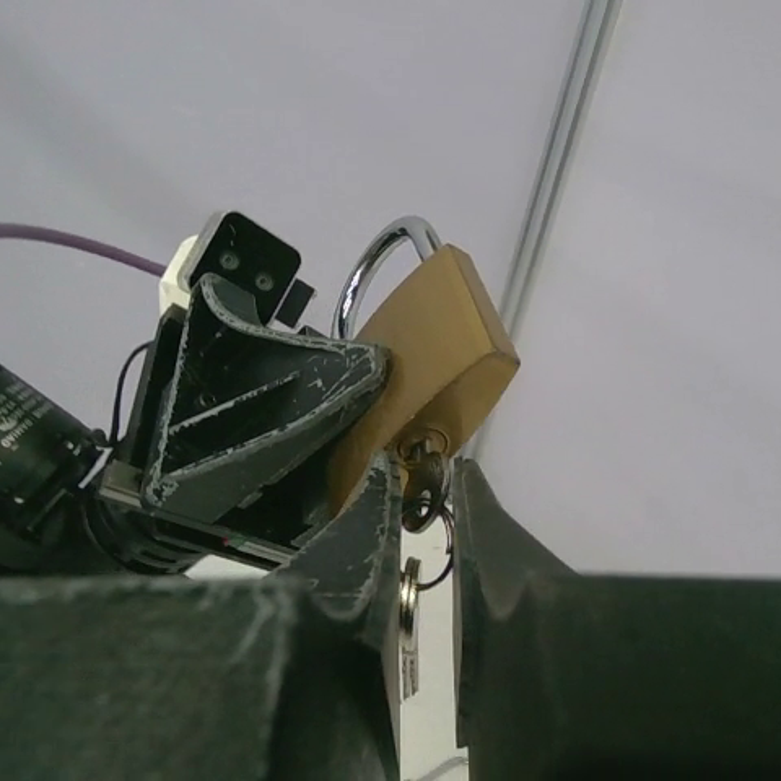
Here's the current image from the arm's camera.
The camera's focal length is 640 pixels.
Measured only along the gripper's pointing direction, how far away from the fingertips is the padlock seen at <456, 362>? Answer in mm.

Depth-wise, along the approach, the padlock seen at <456, 362> lies in front of the fingers by 14 millimeters.

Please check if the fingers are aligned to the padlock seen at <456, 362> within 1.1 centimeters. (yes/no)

No.

